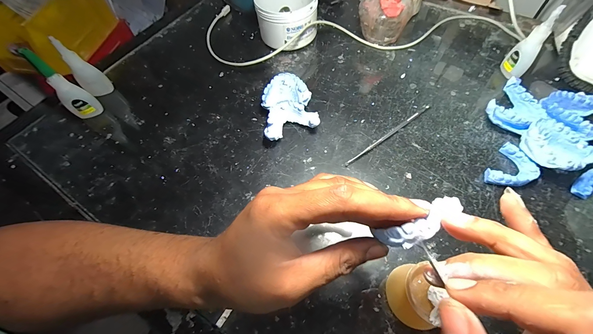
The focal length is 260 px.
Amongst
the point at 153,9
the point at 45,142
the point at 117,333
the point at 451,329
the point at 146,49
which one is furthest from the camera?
the point at 117,333

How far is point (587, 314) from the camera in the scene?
0.293 feet

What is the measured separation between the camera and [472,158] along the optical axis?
298 millimetres

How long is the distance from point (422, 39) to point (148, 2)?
641 millimetres

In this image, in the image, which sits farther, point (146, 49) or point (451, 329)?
point (146, 49)

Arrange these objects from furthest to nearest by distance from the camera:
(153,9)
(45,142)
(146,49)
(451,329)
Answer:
(153,9)
(146,49)
(45,142)
(451,329)

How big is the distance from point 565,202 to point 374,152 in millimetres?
198

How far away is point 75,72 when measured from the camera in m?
0.342

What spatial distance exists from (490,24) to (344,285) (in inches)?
17.96

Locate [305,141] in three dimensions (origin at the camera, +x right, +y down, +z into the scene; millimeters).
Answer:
(11, -31, 321)

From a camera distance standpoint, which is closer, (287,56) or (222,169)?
(222,169)

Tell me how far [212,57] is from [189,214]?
248mm

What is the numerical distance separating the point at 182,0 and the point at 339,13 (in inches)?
21.64

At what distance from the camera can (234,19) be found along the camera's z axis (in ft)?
1.480

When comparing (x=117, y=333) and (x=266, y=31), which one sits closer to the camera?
(x=266, y=31)

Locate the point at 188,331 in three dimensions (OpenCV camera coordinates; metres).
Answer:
(-0.097, 0.148, 0.232)

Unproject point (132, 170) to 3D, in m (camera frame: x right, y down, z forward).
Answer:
(-0.199, 0.004, 0.313)

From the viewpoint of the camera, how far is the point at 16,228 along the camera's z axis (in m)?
0.228

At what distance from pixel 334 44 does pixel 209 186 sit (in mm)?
288

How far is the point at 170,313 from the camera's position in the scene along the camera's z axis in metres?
0.239

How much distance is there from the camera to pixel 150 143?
1.080 ft

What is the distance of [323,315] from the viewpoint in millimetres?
231

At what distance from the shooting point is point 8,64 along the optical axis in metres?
0.426
